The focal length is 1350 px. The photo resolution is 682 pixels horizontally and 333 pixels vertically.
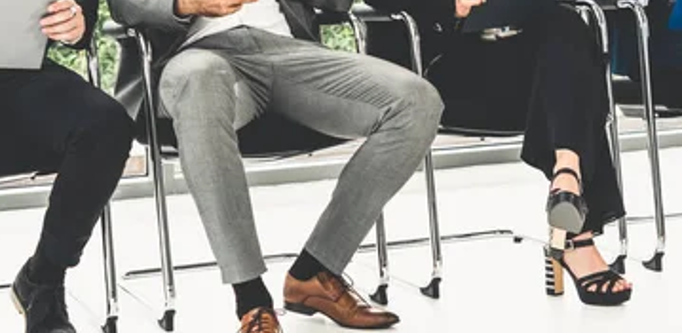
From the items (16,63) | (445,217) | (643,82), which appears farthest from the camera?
(445,217)

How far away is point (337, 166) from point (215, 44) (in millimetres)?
2141

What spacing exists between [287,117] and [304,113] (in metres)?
0.06

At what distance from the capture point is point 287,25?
117 inches

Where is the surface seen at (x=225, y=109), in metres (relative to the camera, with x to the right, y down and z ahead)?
(-0.22, -0.11, 2.61)

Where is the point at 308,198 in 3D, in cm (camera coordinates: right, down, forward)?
(-11, 11, 465)

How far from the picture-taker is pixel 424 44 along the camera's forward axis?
3169 millimetres

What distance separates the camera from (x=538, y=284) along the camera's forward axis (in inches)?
126

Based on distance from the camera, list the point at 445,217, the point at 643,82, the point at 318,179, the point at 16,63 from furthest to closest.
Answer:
the point at 318,179
the point at 445,217
the point at 643,82
the point at 16,63

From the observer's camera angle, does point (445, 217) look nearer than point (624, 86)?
No

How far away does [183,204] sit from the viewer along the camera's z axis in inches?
180

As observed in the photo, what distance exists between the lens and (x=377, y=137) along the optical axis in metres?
2.75

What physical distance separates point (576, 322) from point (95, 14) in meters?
1.19

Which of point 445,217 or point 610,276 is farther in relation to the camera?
point 445,217

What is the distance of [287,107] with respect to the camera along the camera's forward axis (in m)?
2.83

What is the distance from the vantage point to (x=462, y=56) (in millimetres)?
3092

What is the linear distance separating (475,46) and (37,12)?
3.35 ft

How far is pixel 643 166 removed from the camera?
16.8 feet

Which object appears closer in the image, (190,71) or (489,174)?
(190,71)

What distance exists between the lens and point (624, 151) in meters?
5.45

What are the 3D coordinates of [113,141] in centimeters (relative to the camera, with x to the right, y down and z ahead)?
(-45, -5, 264)

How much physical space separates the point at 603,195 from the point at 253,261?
847 millimetres

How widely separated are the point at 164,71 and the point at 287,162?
219 cm
